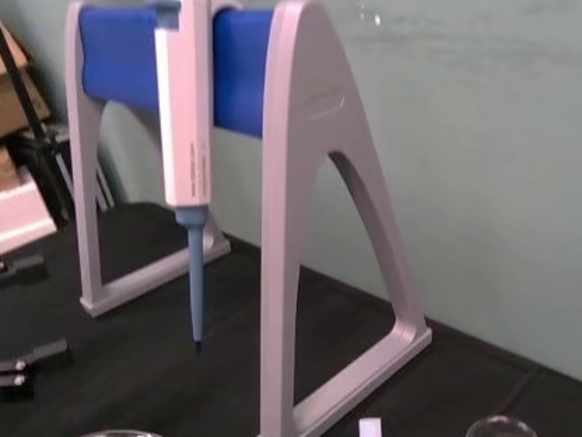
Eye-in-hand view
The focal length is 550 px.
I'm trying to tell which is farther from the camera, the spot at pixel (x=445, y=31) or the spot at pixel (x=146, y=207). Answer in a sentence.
Of the spot at pixel (x=445, y=31) and the spot at pixel (x=146, y=207), the more distant from the viewpoint is the spot at pixel (x=146, y=207).

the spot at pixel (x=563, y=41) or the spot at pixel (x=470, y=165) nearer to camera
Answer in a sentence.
Between the spot at pixel (x=563, y=41) and the spot at pixel (x=470, y=165), the lens is nearest to the spot at pixel (x=563, y=41).

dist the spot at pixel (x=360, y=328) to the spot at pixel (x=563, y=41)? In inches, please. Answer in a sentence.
The segment joining the spot at pixel (x=360, y=328) and the spot at pixel (x=563, y=41) has a length of 14.0 inches.

